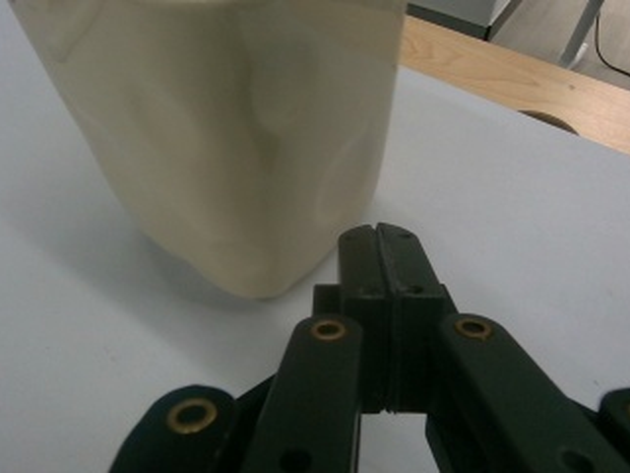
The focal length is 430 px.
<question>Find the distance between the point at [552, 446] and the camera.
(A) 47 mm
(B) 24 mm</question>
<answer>(A) 47 mm</answer>
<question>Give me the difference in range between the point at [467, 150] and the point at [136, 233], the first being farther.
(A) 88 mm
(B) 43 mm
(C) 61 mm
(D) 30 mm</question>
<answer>(D) 30 mm</answer>
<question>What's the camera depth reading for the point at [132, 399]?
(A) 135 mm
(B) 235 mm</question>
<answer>(A) 135 mm</answer>
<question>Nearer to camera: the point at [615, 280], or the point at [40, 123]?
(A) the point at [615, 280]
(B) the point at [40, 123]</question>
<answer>(A) the point at [615, 280]</answer>
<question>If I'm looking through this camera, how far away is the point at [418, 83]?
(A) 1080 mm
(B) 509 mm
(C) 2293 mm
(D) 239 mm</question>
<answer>(D) 239 mm</answer>
